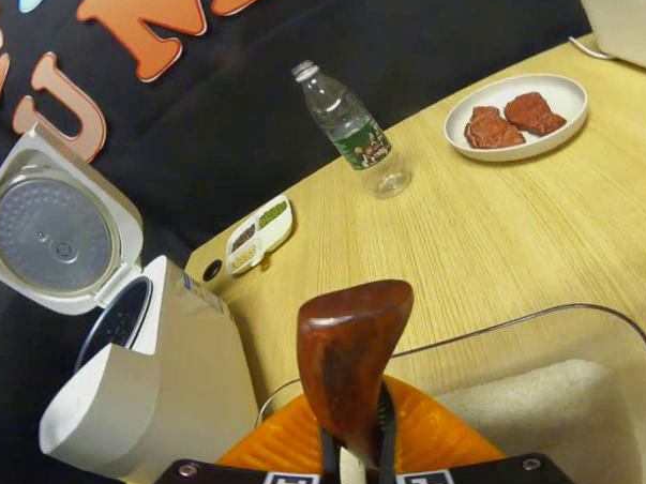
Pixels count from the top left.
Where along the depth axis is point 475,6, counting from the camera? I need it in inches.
I'd say 16.5 in.
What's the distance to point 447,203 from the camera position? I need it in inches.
Looks like 14.4 in.
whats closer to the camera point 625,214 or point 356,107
Point 625,214 is closest.
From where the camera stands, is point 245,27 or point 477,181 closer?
Point 477,181 is in front.
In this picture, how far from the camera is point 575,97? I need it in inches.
Depth: 12.0 in.
